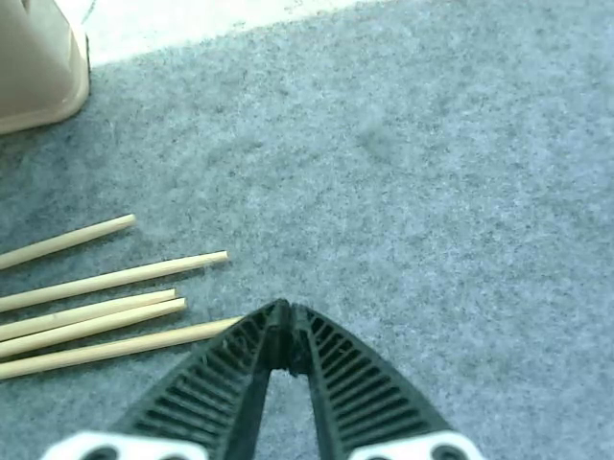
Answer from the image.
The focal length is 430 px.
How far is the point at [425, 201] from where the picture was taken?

Around 7.3 in.

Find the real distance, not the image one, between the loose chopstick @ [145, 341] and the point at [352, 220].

Around 3.7 in.

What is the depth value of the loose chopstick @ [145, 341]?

Around 6.3 in.

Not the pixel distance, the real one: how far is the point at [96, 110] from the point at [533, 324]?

Around 8.6 in.

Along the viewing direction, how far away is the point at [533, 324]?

Around 6.4 in.

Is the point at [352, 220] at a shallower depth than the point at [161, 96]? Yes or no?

Yes.

